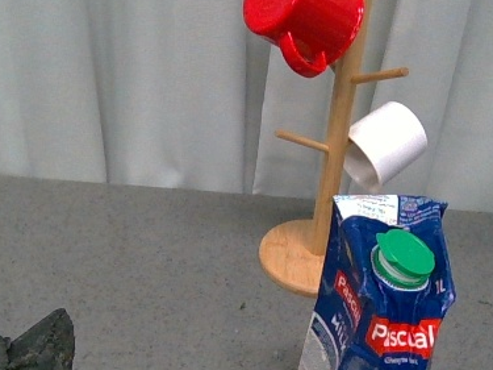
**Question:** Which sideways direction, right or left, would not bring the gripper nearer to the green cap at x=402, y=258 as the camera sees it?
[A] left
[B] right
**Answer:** A

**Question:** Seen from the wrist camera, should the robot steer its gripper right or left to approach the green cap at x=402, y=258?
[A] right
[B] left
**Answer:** A

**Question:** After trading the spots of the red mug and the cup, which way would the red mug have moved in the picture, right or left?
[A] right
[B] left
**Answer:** A

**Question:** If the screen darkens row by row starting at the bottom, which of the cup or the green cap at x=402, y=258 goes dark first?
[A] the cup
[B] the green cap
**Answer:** B

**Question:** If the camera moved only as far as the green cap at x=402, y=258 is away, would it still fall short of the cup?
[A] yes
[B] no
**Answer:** A

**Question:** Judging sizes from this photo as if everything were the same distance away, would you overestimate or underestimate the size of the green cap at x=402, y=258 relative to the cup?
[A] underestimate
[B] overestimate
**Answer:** B

